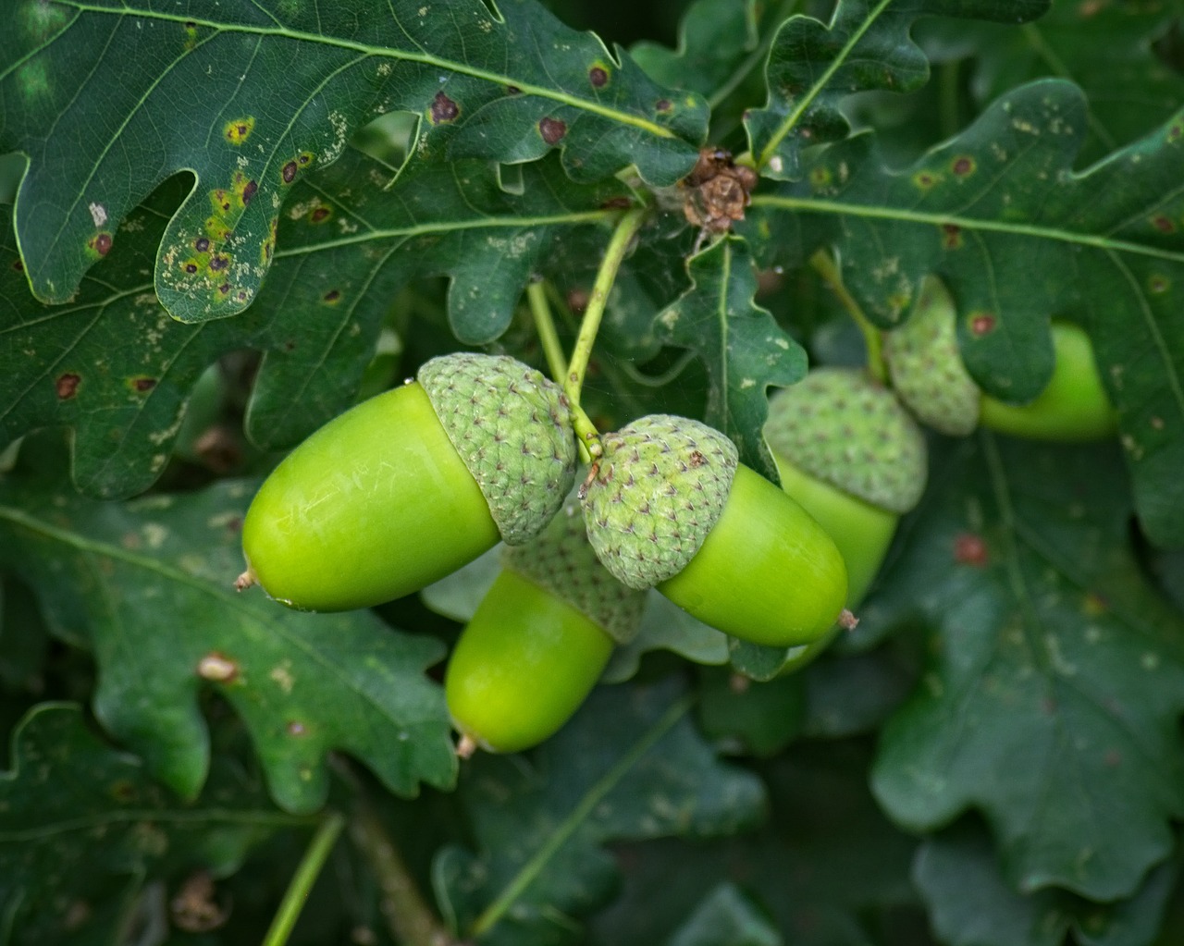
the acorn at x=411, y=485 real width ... 1.5 cm
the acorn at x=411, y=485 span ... 3.0 cm
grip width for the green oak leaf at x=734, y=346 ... 1.1 cm
